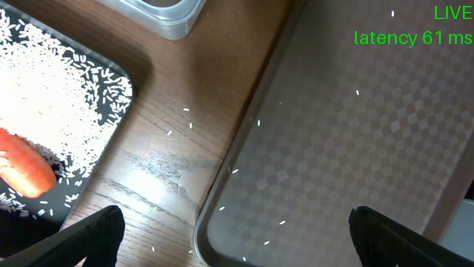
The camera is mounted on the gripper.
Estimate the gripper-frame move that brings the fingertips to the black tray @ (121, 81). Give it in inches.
left by 4.3 inches, up by 0.7 inches and forward by 6.0 inches

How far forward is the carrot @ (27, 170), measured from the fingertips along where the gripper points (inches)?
3.9 inches

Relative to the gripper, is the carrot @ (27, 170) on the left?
yes

